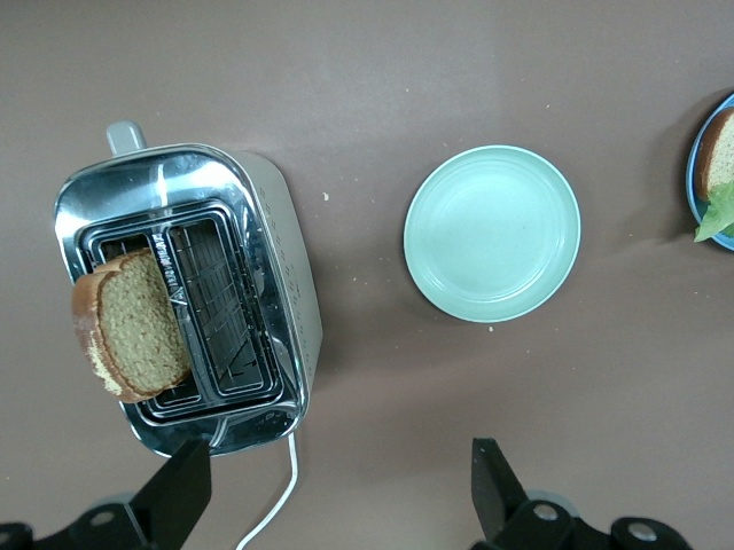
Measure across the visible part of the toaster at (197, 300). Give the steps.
Real size ≈ 24.5 cm
Opposite edges: (153, 148), (241, 449)
Apparent size = sqrt((241 - 153)^2 + (449 - 148)^2) = 314 px
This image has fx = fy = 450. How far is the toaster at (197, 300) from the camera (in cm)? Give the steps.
Depth = focal length * real size / apparent size = 450 * 24.5 / 314 = 35.1 cm
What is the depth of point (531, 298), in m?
0.521
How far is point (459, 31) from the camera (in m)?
0.465
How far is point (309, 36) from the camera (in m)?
0.461
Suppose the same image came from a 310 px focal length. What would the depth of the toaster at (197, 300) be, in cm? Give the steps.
Depth = focal length * real size / apparent size = 310 * 24.5 / 314 = 24.2 cm
